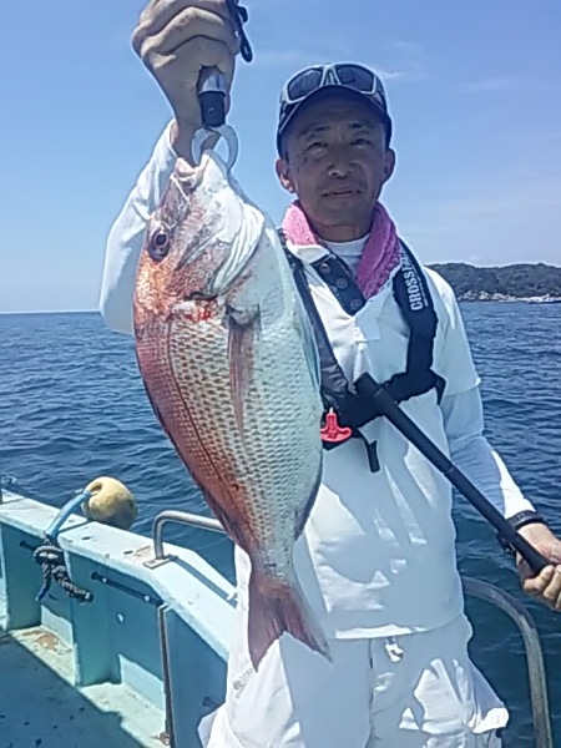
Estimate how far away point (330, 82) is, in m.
0.858
